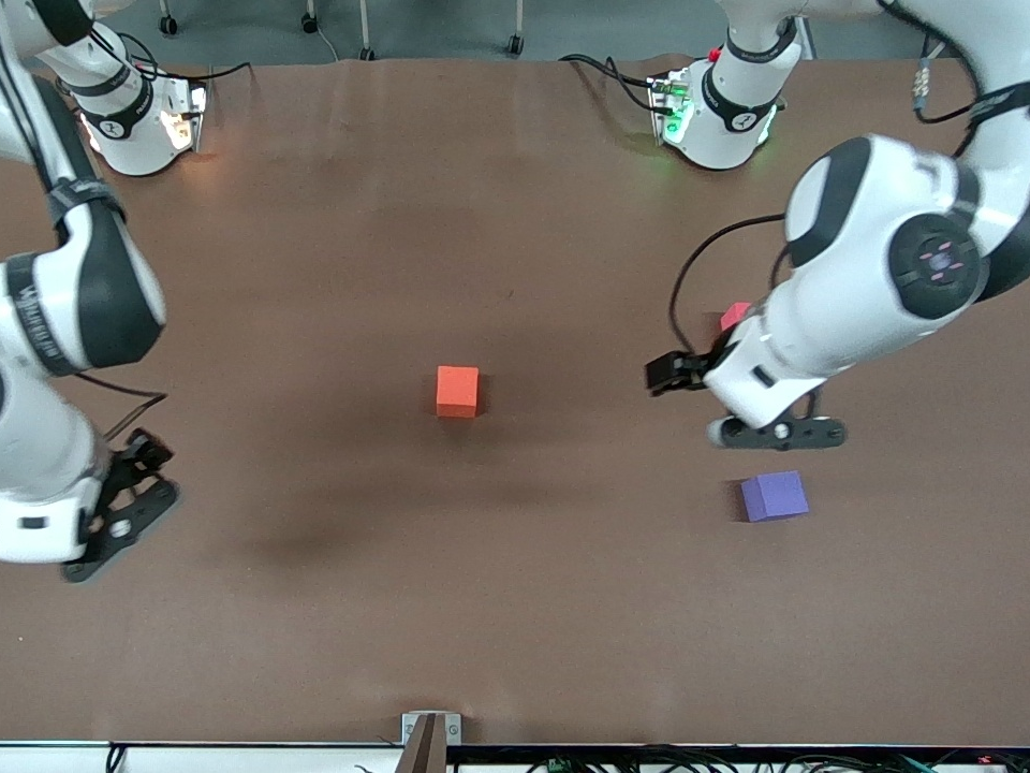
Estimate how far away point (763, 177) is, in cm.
126.3
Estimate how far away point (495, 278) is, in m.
1.209
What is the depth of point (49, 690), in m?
0.989
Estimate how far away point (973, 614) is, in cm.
99.8
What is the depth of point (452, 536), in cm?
105.8
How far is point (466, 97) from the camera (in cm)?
133.0
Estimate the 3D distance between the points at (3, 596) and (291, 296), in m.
0.625
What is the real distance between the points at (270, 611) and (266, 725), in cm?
14.9
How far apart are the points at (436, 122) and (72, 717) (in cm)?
112.5
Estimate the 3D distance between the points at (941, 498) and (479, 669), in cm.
73.8
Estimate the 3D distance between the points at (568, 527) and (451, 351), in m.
0.335
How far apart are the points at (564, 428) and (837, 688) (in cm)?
51.3
